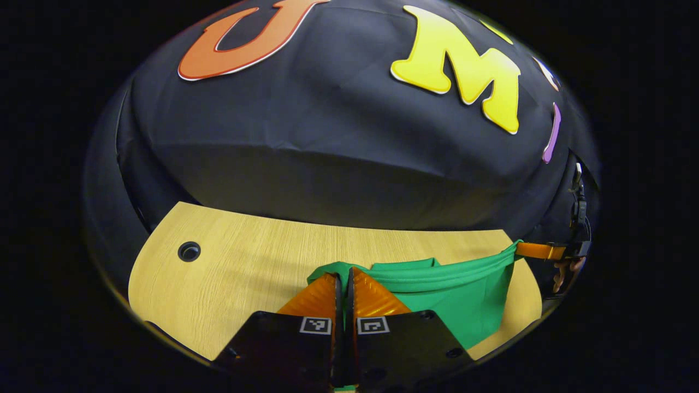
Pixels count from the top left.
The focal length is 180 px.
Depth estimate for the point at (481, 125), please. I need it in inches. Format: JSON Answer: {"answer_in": 9.3}
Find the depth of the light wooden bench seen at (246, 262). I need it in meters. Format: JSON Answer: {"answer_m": 0.241}
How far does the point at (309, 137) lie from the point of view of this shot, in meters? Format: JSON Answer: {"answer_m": 0.245}
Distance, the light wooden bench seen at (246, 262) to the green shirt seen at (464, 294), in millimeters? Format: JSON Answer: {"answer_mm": 400}
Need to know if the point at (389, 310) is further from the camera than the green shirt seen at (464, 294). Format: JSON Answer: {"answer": false}
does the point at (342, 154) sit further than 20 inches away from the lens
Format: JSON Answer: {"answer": false}
